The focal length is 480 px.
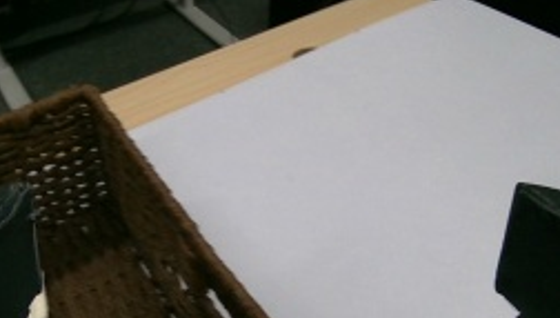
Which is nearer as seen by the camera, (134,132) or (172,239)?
(172,239)

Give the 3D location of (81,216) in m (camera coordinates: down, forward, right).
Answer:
(0.046, 0.372, -0.160)

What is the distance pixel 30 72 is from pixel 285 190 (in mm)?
1508

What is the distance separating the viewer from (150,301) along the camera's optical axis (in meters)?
0.33

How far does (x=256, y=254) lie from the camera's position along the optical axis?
1.217 ft

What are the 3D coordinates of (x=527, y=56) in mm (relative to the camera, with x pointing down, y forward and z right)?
(-118, 600, 288)

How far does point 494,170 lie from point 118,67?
1460 millimetres

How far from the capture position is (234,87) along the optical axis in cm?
52.5

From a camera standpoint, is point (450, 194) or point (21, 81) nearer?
point (450, 194)

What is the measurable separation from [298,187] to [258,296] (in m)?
0.11

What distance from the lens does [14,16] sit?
1861mm

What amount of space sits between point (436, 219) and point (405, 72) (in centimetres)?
21.1

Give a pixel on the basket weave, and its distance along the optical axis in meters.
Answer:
(132,294), 0.329 meters

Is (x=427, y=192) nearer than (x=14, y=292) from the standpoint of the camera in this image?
No

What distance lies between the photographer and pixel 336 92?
1.726 ft

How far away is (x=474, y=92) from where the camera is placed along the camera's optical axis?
54.1 cm

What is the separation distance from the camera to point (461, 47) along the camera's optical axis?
60.5 cm

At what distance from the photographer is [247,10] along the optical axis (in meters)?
2.00
